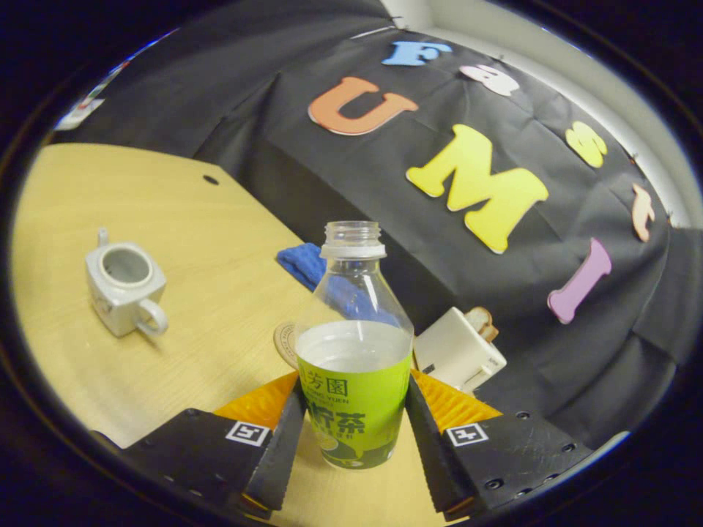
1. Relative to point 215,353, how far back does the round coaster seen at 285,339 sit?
about 8 centimeters
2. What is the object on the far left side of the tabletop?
It is a light grey, square-shaped pot or cup with a handle.
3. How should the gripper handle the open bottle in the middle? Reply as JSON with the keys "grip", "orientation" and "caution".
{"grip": "gentle but firm around the sides", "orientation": "keep upright", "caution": "it has no cap, so avoid tilting or squeezing it hard"}
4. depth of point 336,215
about 60 centimeters
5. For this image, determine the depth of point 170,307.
about 19 centimeters
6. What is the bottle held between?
The two gripper fingers
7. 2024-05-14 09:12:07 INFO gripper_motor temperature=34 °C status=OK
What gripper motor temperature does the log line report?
34 °C
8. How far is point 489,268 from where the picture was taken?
about 52 centimeters
